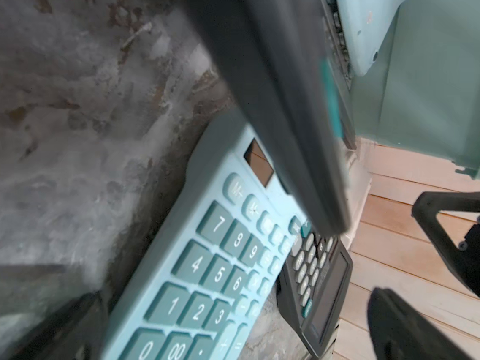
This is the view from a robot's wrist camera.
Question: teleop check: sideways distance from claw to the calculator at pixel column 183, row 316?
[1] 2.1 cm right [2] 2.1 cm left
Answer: 2

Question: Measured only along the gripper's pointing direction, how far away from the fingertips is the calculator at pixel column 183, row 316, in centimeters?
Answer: 0.8 cm

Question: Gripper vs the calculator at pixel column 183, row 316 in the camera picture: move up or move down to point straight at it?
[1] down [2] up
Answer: 1

